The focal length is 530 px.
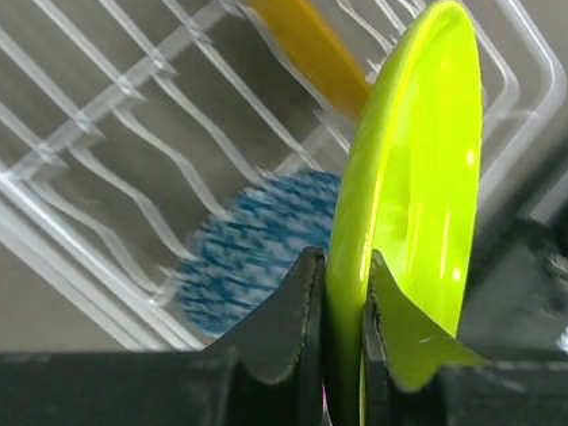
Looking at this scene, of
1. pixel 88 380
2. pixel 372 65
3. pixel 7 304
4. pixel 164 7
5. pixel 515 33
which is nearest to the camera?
pixel 88 380

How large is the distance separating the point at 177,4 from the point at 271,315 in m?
0.319

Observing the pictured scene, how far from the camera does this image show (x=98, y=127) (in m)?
0.345

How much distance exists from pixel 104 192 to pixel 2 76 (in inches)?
3.50

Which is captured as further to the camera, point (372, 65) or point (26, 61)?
point (372, 65)

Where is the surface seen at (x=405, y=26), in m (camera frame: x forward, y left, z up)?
(0.431, -0.102, 0.157)

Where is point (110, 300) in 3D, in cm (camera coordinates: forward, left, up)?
(34.8, 10.9, -5.5)

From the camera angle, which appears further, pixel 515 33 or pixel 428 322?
pixel 515 33

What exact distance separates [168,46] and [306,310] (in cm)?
30.3

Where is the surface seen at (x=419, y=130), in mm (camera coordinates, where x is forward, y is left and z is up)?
(198, -52, 32)

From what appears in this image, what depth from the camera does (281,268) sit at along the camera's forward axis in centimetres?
34.8

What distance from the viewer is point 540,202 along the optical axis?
481mm

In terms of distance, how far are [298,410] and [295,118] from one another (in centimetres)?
33.0

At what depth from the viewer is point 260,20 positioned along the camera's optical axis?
38.4 centimetres

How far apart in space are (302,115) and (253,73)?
4.7cm

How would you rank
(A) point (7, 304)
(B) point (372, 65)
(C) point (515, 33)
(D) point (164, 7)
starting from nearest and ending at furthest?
(A) point (7, 304), (D) point (164, 7), (B) point (372, 65), (C) point (515, 33)

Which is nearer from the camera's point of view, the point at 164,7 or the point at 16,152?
the point at 16,152

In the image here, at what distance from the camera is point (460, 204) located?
22.2 centimetres

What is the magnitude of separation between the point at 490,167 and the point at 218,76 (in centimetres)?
25.5

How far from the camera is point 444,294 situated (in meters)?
0.225

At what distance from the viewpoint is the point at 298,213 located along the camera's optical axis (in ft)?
1.143

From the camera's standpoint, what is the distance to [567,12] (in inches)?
19.80

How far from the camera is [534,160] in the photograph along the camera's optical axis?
0.485 meters
